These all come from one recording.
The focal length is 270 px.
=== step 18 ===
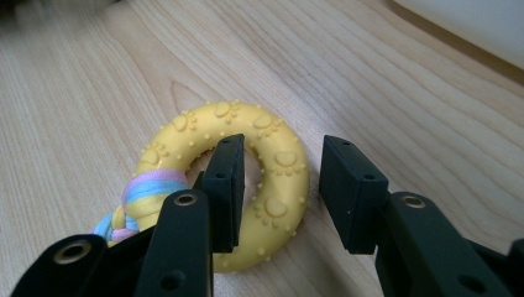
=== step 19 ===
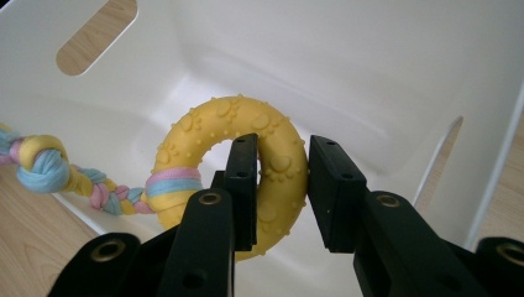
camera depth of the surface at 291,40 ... 22.7 centimetres
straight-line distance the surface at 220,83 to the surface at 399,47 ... 17.7 centimetres
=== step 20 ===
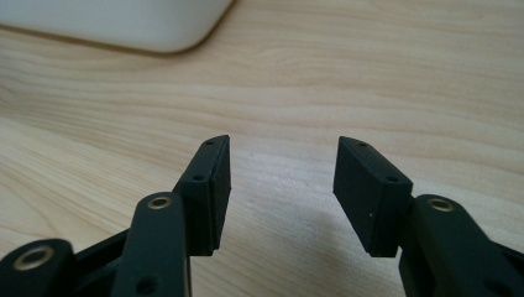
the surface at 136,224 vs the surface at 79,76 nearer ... The surface at 136,224
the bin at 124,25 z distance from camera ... 17.3 centimetres
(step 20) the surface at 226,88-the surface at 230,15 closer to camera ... The surface at 226,88
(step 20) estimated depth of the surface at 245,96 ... 16.7 centimetres
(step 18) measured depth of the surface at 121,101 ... 14.9 centimetres
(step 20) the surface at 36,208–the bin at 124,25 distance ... 12.0 centimetres
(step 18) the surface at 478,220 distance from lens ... 9.7 centimetres
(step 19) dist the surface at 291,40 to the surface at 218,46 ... 9.5 centimetres
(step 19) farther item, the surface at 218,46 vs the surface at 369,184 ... The surface at 218,46
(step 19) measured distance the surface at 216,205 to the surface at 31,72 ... 19.7 centimetres
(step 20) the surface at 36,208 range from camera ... 14.1 centimetres
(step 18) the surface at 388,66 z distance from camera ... 13.1 centimetres
